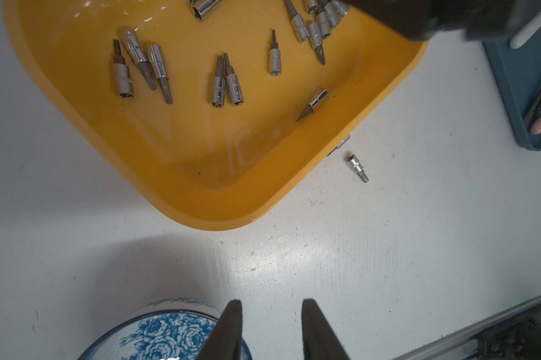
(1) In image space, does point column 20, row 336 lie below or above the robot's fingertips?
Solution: Below.
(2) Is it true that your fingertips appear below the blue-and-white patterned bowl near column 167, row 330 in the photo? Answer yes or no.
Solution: No.
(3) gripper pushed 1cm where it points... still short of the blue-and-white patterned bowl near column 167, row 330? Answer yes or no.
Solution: Yes.
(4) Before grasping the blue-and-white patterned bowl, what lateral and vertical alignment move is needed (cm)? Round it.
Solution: Left by 7cm and down by 8cm.
